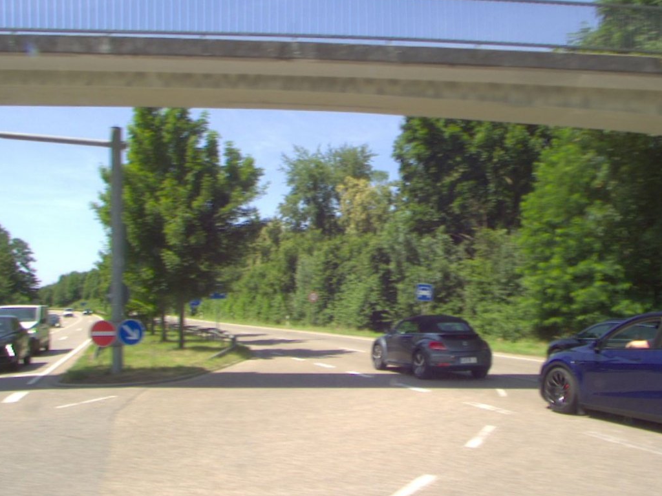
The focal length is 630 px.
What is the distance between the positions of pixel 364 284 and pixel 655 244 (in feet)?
78.6

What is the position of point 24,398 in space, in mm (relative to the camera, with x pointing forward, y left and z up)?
(11204, 5428, -2562)

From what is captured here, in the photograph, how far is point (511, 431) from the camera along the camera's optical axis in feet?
26.5

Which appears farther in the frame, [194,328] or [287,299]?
[287,299]

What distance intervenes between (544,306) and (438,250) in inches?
390

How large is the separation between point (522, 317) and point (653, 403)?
20430 millimetres

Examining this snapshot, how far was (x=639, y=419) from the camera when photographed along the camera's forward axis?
8443 millimetres

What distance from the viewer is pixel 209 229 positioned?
22392 mm

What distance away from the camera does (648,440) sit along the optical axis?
25.0ft

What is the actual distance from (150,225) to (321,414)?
46.4 feet

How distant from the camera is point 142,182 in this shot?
75.1 ft

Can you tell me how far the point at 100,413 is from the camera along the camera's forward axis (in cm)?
935

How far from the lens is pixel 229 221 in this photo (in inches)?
871

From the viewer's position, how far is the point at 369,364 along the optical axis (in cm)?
1907

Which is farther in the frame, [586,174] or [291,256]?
[291,256]

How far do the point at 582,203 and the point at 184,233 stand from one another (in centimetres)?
1575

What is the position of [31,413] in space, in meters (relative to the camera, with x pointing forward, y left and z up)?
(9.41, 4.46, -2.37)

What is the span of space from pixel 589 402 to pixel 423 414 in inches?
96.7

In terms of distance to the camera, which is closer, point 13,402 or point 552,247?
point 13,402

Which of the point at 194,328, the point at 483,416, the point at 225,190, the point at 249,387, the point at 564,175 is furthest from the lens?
the point at 194,328

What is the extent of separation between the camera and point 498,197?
3265 centimetres

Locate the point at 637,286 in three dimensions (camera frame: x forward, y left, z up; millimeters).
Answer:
(26777, -13112, -1589)

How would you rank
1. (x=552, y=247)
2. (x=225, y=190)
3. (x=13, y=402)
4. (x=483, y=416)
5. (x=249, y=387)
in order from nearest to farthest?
(x=483, y=416) → (x=13, y=402) → (x=249, y=387) → (x=225, y=190) → (x=552, y=247)
